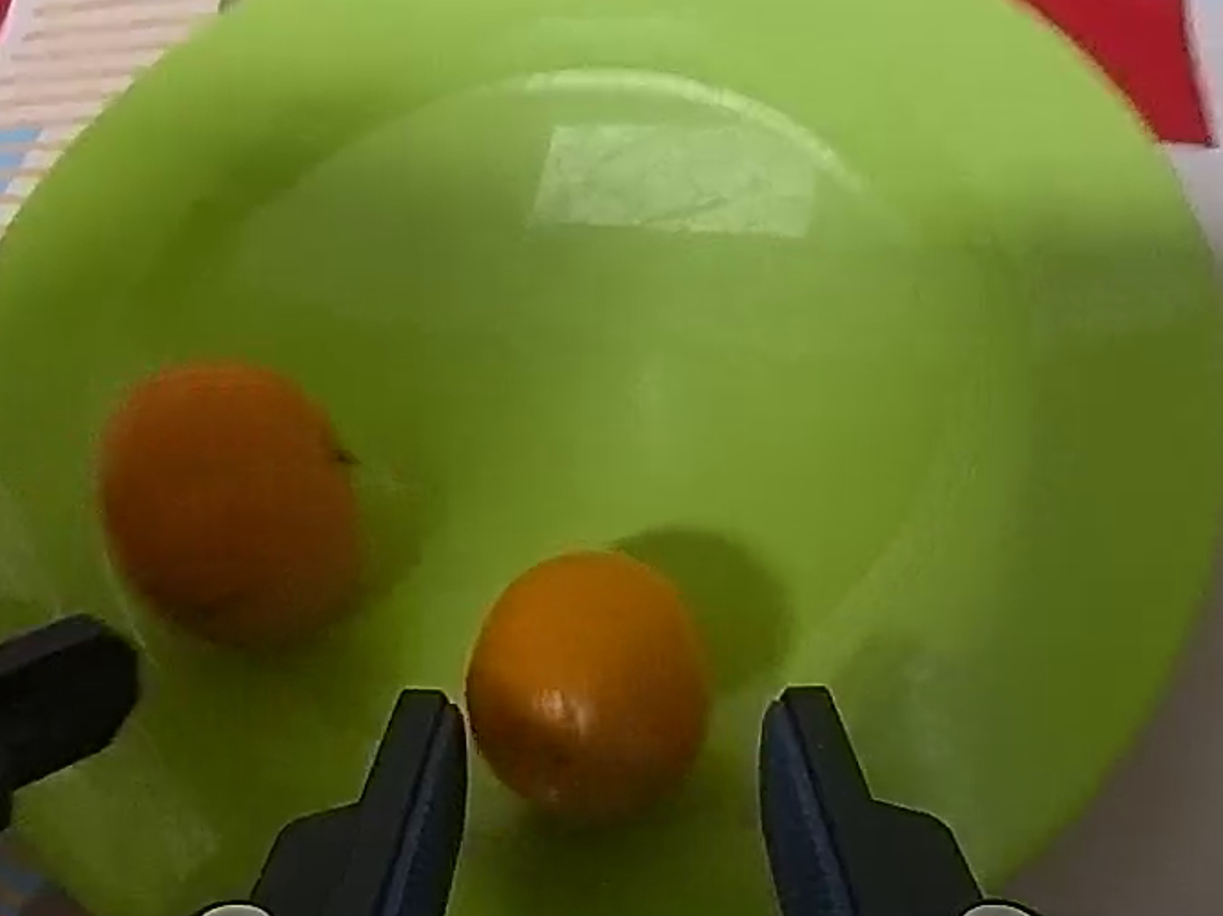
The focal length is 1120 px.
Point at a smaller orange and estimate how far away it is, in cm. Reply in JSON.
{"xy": [590, 659], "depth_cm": 12.5}
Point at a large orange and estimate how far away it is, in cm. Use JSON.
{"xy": [227, 477], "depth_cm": 14.4}
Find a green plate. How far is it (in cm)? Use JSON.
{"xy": [710, 233], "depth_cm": 19.0}
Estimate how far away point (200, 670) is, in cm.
15.8
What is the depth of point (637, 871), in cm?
13.1
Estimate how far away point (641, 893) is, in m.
0.13
